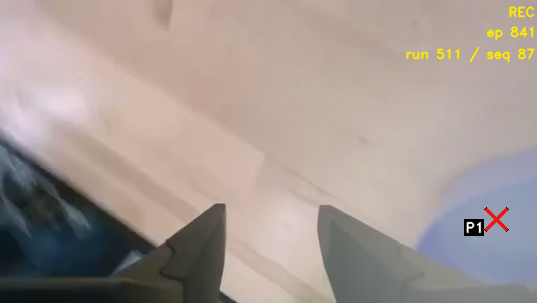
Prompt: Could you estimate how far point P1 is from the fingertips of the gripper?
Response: about 0.145 meters

